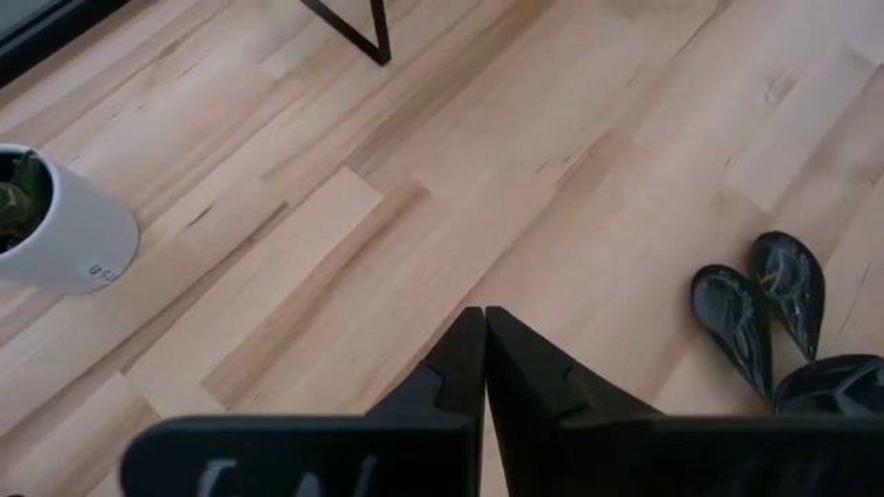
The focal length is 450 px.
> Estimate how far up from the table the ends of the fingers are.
Approximately 0.196 m.
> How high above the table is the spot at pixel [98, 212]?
Approximately 0.042 m.
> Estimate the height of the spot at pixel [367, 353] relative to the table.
Approximately 0.000 m.
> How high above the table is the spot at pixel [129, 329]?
Approximately 0.000 m.
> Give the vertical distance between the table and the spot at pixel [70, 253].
Approximately 0.048 m.
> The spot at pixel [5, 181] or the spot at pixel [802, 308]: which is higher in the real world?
The spot at pixel [5, 181].
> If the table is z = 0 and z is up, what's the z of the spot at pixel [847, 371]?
Approximately 0.025 m.
